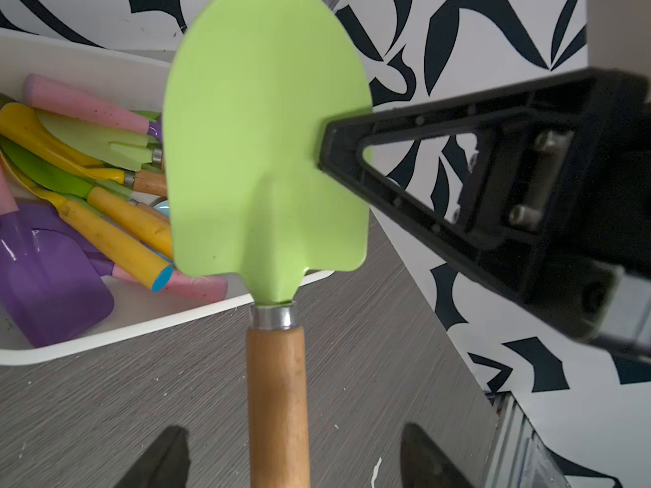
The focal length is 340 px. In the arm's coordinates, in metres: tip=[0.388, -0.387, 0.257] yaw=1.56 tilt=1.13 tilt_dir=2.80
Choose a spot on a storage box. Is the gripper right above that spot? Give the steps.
Storage box: at (88, 345)
Where the gripper would land: (119, 468)
Error right in the image ≈ -0.049 m
Error up in the image ≈ 0.062 m
Image right, in the arm's axes = (cos(yaw), sin(yaw)) = (cos(1.56), sin(1.56)) = (0.011, 1.000)
Image up, in the arm's axes = (-sin(yaw), cos(yaw)) = (-1.000, 0.011)
Move = error right × image right + error up × image up = -0.049 × (0.011, 1.000) + 0.062 × (-1.000, 0.011) = (-0.063, -0.048) m
New position = tip + move = (0.388, -0.387) + (-0.063, -0.048) = (0.325, -0.435) m
Distance to move = √((-0.063)² + (-0.048)²) = 0.079 m
Lined up (within 0.02 m)? 0.079 ≥ 0.02, so no
